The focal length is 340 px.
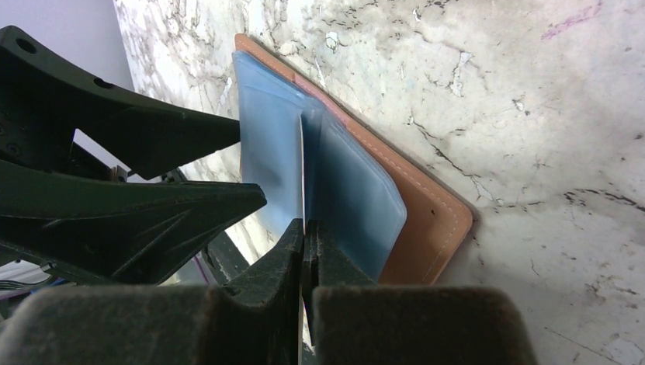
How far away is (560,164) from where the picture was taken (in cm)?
7.9

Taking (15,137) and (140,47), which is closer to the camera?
(15,137)

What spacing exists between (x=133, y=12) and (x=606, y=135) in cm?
51.7

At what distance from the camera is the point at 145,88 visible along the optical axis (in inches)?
20.18

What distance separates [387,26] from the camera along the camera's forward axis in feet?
0.36

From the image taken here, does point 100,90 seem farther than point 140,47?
No

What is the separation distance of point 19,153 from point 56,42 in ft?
1.81

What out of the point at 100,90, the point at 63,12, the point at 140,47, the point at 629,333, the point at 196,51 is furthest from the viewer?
the point at 63,12

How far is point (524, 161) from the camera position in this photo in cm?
8.6

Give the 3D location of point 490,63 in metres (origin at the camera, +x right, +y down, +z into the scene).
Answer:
(0.043, -0.031, 0.086)

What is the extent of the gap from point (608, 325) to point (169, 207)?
15.8 cm

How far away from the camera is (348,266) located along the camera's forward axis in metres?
0.09

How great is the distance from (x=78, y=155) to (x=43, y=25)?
0.52 m

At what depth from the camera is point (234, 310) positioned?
3.7cm

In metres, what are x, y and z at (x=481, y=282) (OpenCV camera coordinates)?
(0.051, 0.032, 0.107)

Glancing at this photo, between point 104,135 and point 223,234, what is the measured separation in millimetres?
207

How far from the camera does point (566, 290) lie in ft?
0.28

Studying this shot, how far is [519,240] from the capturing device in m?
0.09

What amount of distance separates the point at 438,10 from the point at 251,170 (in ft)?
0.46

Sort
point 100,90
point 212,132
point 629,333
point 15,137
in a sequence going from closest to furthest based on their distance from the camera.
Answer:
point 629,333 < point 15,137 < point 100,90 < point 212,132

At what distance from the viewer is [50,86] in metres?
0.16

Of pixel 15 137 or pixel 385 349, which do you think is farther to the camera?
pixel 15 137

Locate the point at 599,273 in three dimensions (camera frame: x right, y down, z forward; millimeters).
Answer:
(66, 22, 78)
